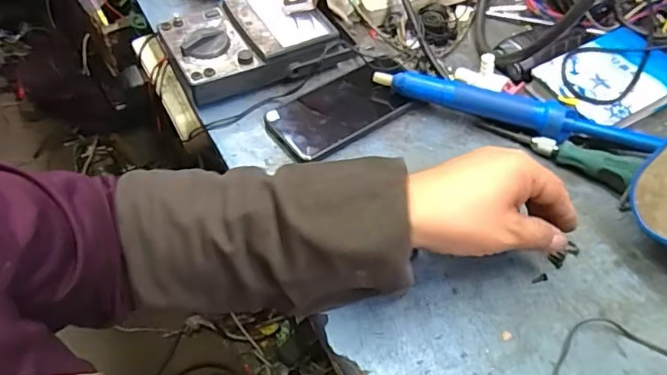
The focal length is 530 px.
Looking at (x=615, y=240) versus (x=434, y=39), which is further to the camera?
(x=434, y=39)

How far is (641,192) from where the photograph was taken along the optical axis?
0.414 m

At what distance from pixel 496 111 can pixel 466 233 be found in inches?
7.91

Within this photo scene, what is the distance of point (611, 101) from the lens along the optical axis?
0.525 meters

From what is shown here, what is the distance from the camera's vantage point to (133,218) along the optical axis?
36.9 centimetres

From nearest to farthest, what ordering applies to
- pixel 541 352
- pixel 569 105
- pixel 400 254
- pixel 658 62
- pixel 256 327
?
pixel 400 254 < pixel 541 352 < pixel 569 105 < pixel 658 62 < pixel 256 327

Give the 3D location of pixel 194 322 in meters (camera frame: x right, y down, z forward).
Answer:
(-0.325, 0.315, 1.239)

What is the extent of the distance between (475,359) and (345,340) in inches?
3.81

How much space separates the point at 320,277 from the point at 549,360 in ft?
0.592

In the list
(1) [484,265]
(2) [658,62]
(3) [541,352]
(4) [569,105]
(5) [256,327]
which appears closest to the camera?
(3) [541,352]

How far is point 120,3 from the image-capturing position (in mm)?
845

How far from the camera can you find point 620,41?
0.589 meters

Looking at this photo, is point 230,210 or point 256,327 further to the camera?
point 256,327

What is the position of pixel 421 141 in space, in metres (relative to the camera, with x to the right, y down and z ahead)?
(0.087, -0.045, 0.527)

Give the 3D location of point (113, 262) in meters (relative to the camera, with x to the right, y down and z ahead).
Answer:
(-0.152, 0.052, 0.366)

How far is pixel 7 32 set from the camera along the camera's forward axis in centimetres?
176.1

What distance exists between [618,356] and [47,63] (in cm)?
167.8

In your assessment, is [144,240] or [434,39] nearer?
[144,240]

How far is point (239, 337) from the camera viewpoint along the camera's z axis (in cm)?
122.6

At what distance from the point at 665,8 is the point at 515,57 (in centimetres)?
24.4

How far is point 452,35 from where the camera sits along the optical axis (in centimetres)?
60.8

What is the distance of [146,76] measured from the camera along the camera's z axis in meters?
0.626

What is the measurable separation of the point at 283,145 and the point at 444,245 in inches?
8.41
